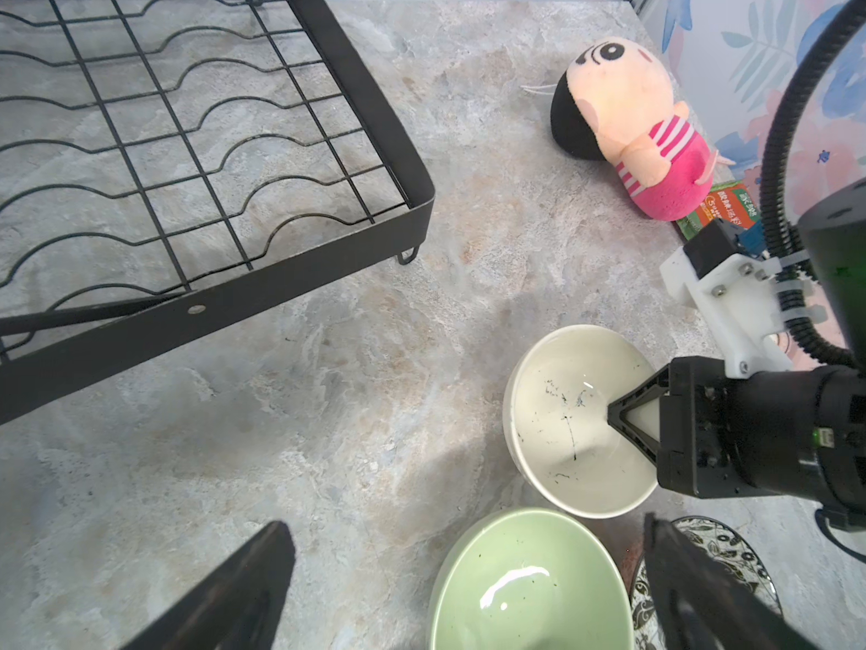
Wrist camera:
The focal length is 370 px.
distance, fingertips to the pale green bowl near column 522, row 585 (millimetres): 190
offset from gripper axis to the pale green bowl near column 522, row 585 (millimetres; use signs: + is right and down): (34, 167)
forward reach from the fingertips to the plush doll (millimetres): 311
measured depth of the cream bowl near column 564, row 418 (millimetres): 290
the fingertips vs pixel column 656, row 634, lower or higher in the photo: higher
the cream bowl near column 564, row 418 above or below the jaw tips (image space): above
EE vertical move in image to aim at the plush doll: up
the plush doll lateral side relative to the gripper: right
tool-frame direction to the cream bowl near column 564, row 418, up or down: down
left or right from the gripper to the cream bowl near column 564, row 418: right
